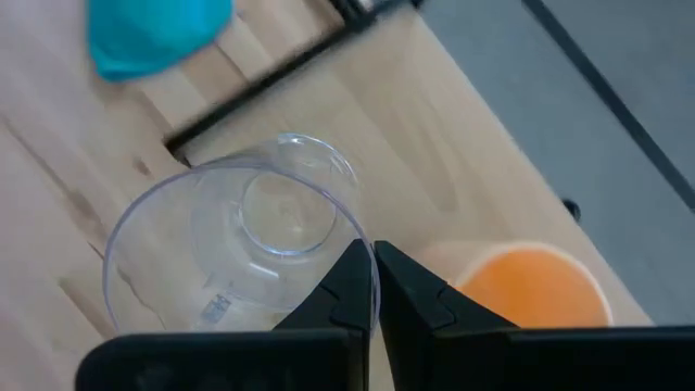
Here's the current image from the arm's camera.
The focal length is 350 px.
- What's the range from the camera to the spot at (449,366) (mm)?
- about 55 mm
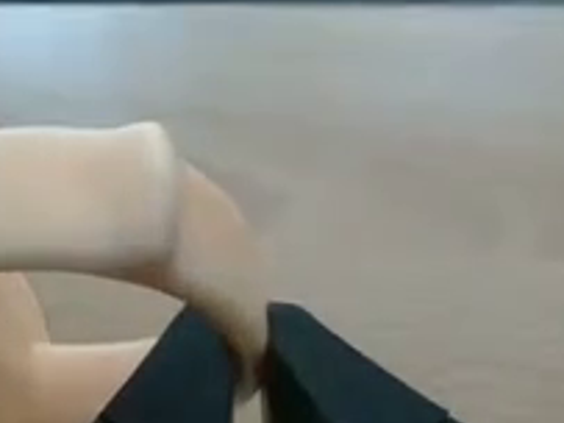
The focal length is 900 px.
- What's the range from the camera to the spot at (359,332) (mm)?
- about 201 mm
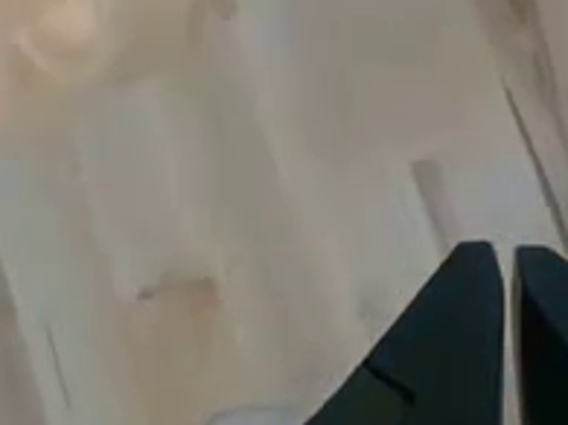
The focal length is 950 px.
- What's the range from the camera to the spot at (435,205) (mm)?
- about 353 mm
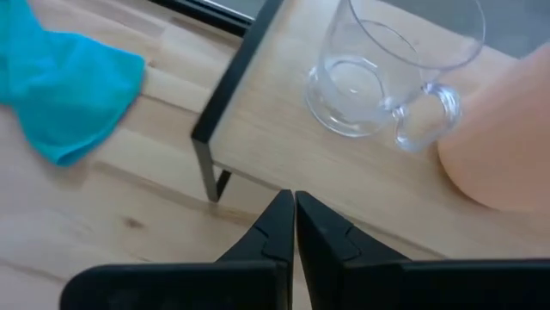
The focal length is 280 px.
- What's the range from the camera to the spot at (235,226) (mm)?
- about 308 mm
